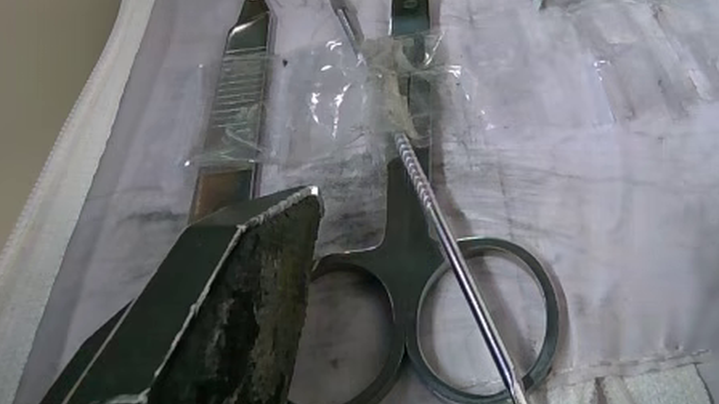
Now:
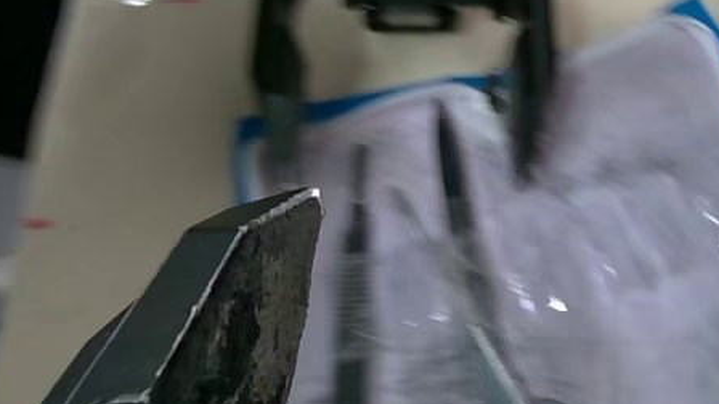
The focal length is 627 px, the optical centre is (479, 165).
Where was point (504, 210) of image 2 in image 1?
[480, 22]
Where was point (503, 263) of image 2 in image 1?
[462, 76]
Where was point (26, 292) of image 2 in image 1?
out of view
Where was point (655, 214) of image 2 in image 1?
[694, 29]
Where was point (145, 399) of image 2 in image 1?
on the gripper
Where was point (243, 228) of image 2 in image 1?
on the gripper
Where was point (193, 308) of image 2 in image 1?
on the gripper
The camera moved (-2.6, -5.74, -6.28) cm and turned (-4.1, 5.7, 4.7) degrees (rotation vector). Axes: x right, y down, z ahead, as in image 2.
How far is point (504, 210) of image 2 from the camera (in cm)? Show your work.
Match in image 1: (480, 22)
Lens distortion: small
With the camera's turn undone = (480, 22) rotated by (4.1, -5.7, -4.7) degrees = (403, -24)
Parallax in y = -24 - 210 = -234 px
Pixels from centre = -24 - 165 = -189 px
Depth = (focal length × move down - pixels from centre × move ahead) / parallax = (627 × (-5.74) - (-189) × (-6.28)) / (-234) = (-3598.98 - 1186.92) / (-234) = -4785.9 / (-234) = 20.5 cm
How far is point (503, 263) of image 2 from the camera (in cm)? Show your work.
Match in image 1: (462, 76)
Lens distortion: small
With the camera's turn undone = (462, 76) rotated by (4.1, -5.7, -4.7) degrees = (389, 33)
Parallax in y = 33 - 263 = -230 px
Pixels from centre = 33 - 165 = -132 px
Depth = (focal length × move down - pixels from centre × move ahead) / parallax = (627 × (-5.74) - (-132) × (-6.28)) / (-230) = (-3598.98 - 828.96) / (-230) = -4427.94 / (-230) = 19.3 cm
